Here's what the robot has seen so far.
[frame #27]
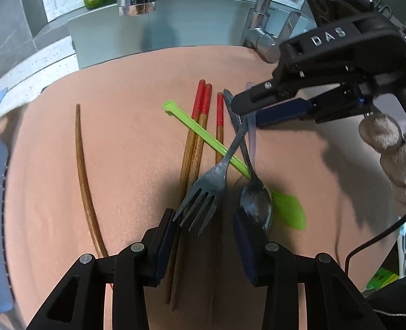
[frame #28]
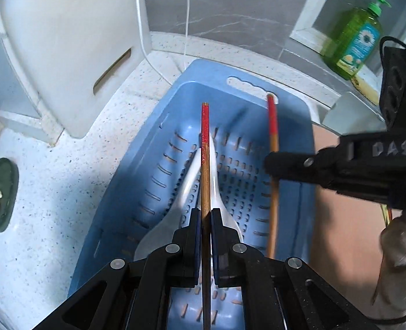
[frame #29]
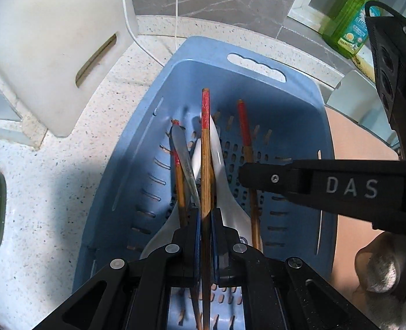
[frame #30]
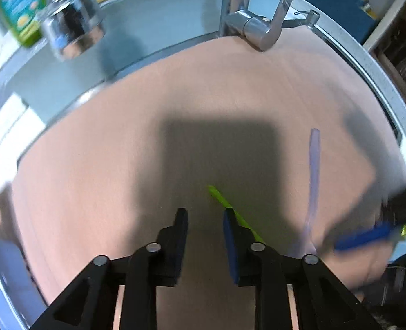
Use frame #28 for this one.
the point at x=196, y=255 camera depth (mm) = 77
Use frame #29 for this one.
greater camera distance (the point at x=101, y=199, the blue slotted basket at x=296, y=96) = blue slotted basket at x=296, y=96
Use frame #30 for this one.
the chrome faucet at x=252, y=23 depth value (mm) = 159
